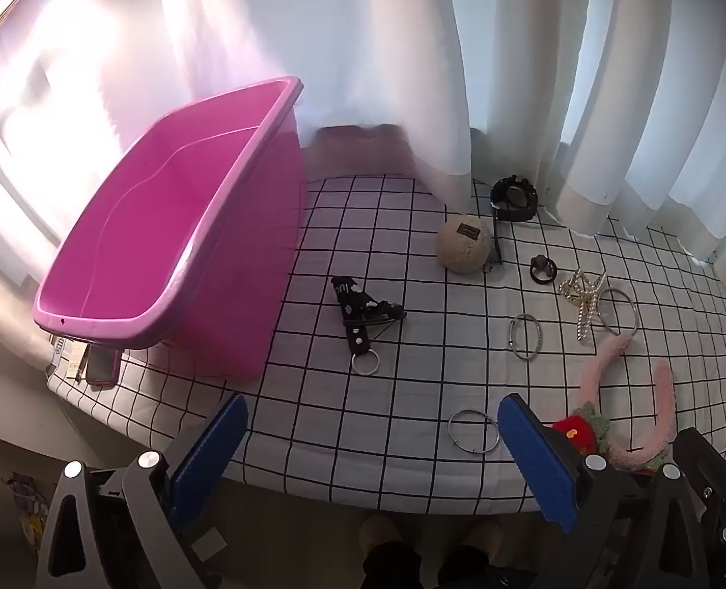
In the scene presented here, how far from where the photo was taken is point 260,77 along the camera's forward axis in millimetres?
321

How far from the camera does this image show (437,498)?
237 millimetres

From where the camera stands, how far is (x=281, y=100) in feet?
0.89

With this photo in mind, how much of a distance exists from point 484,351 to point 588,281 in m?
0.16

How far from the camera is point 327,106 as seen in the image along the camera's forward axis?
382mm

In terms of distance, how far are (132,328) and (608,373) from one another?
1.433 feet

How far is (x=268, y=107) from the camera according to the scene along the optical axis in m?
0.35

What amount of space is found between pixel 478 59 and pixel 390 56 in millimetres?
109

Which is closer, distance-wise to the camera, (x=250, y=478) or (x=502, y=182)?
(x=250, y=478)

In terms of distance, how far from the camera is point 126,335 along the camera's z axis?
0.471 feet

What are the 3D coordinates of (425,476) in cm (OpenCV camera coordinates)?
(5.6, 16.7, 24.8)

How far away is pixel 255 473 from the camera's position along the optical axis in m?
0.27

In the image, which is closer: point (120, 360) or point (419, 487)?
point (419, 487)

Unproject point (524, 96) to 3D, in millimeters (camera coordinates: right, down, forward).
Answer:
(179, -227, 266)

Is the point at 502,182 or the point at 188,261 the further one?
the point at 502,182

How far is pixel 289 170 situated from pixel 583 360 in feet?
1.34

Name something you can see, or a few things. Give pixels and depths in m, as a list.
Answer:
- pink plastic tub [170,222]: 0.402 m

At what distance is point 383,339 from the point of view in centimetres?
32.6
